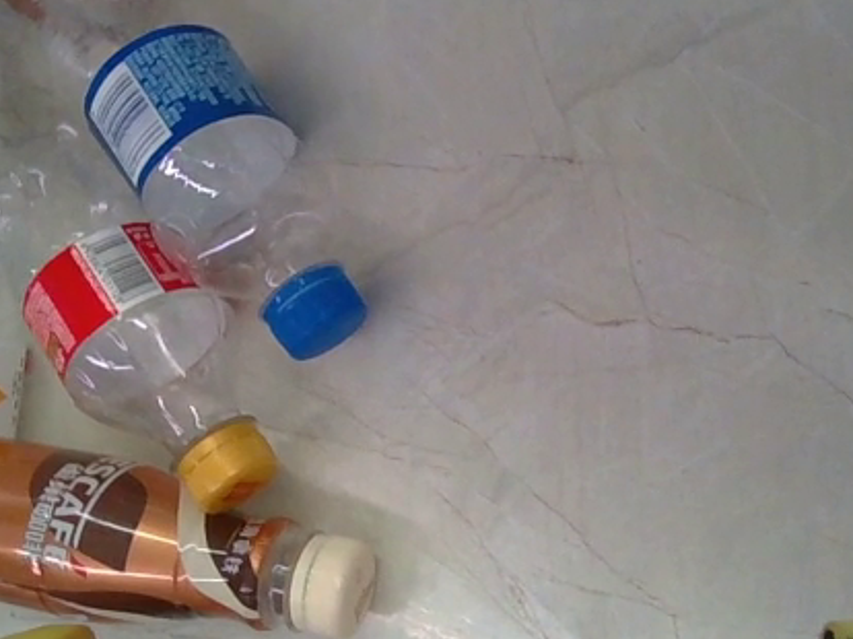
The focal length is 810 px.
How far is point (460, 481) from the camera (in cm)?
26.8
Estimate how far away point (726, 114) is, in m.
0.238
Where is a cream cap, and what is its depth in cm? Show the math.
Pixel: (334, 586)
Edge pixels: (319, 635), (343, 539)
Apparent size = sqrt((343 - 319)^2 + (635 - 539)^2) = 99 px
True size: about 3.0 cm
Depth = focal length * true size / apparent size = 810 * 3.0 / 99 = 24.5 cm
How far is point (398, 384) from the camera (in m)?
0.278
